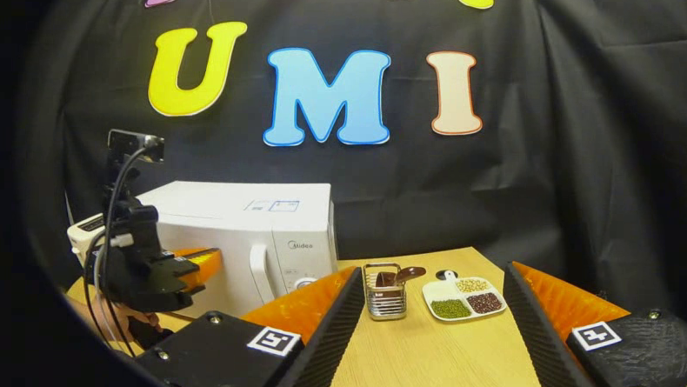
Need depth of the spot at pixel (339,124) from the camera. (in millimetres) 685 millimeters
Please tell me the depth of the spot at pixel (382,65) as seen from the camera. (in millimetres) 660 millimeters
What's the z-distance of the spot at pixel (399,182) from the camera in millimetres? 712 millimeters
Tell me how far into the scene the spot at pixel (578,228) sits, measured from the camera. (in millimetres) 603 millimeters
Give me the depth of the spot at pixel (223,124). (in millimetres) 677 millimeters
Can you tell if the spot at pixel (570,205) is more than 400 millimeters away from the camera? yep
